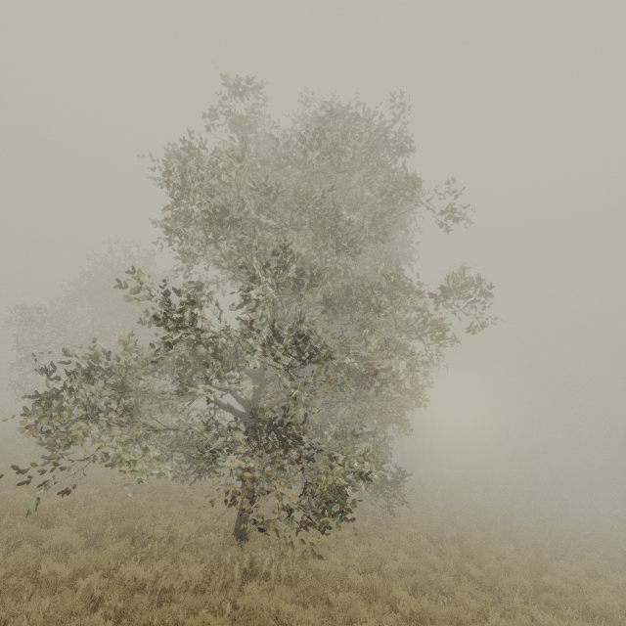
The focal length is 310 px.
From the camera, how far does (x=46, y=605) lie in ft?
16.8

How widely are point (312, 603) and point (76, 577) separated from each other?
4838 mm

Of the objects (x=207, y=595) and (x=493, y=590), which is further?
(x=493, y=590)

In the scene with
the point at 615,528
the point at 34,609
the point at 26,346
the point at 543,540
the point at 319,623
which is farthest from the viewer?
the point at 615,528

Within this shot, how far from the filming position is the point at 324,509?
301 inches

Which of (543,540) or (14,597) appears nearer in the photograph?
(14,597)

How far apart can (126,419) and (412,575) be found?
906 cm

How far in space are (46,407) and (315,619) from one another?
7.25m

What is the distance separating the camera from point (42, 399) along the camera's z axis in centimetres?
711

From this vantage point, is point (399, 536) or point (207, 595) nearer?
point (207, 595)

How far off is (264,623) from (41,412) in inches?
243

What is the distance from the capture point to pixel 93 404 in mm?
7684

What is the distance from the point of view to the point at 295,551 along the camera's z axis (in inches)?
336

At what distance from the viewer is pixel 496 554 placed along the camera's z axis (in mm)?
13203

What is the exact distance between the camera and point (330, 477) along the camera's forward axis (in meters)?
6.50

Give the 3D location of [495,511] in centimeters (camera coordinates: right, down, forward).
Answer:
(1428, 1550, 2450)

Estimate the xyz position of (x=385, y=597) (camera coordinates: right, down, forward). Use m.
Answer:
(1.67, 6.51, 7.17)

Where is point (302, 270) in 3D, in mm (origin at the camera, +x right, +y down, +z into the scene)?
(-257, -1064, 7824)

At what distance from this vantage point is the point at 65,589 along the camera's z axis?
6020 millimetres

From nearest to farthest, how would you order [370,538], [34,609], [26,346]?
[34,609]
[370,538]
[26,346]

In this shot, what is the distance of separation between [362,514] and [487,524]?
8753 millimetres

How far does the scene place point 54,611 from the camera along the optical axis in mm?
4777
